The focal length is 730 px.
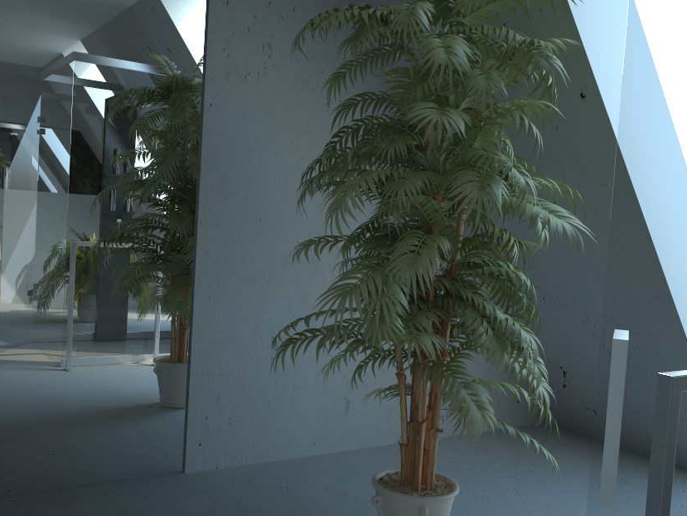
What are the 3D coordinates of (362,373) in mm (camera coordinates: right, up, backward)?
(92, -559, -3549)

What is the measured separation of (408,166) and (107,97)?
1.27 m

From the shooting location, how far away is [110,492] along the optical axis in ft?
9.22

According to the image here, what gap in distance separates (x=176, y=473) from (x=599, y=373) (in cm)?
266

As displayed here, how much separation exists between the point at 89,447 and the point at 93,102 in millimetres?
1336

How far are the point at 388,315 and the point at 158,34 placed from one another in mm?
1625

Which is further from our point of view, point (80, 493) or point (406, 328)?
point (80, 493)

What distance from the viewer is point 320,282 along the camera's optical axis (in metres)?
3.38

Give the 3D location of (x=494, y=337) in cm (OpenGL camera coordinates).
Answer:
(44, -23, -215)

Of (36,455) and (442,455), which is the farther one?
(442,455)

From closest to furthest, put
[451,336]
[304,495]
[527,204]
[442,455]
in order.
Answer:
[527,204] < [451,336] < [304,495] < [442,455]

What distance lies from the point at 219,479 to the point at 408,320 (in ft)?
4.42

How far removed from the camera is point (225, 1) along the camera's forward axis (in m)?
3.02

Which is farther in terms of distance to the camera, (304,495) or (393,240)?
(304,495)

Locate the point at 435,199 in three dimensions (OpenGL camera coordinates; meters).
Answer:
(0.28, 0.18, -2.25)

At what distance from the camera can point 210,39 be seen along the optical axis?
300cm

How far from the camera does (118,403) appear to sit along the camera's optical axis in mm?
2909

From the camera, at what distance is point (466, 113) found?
7.31 ft

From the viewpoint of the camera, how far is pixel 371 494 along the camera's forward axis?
118 inches

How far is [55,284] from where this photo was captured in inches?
108

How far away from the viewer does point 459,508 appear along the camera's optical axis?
9.48 ft

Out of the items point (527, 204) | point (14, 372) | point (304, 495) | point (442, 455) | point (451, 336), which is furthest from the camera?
point (442, 455)

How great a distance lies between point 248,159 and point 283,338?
81cm
